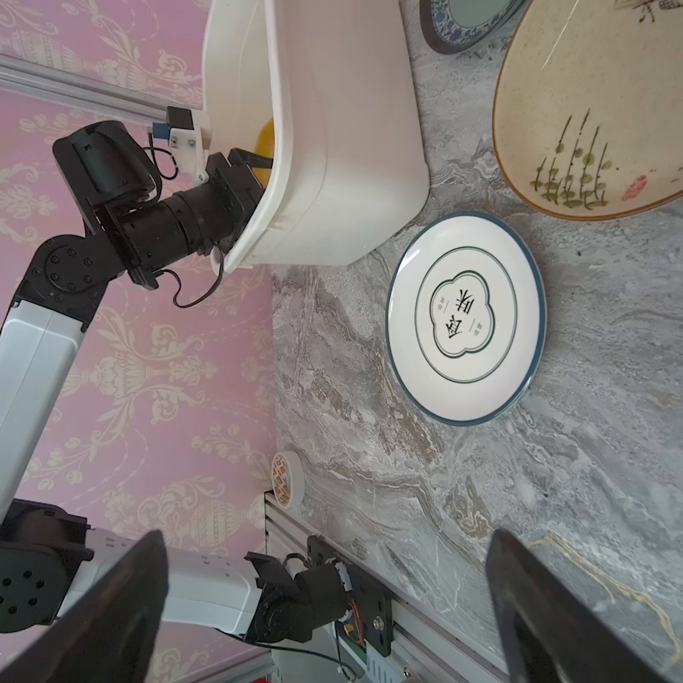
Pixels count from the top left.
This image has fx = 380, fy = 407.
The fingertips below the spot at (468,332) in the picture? Yes
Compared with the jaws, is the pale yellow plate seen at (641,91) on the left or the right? Right
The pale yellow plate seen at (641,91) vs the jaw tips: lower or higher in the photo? Higher
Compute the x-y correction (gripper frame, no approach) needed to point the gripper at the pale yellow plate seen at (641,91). 19.6 cm right; 10.8 cm up
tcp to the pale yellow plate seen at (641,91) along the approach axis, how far 21.3 cm
